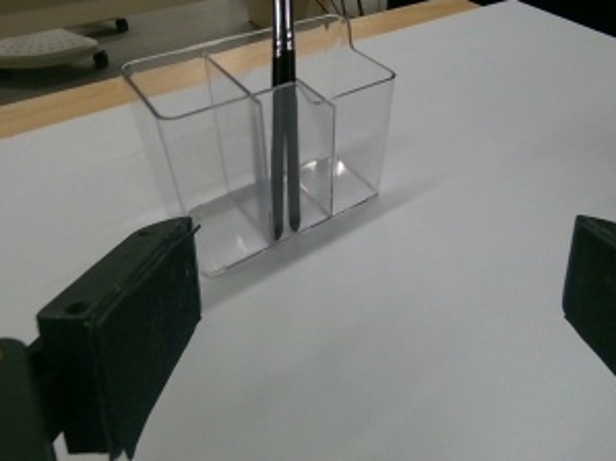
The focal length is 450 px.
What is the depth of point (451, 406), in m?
0.20
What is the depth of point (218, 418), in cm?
19.1
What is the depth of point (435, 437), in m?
0.19
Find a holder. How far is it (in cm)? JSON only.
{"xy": [201, 83], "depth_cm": 23.7}
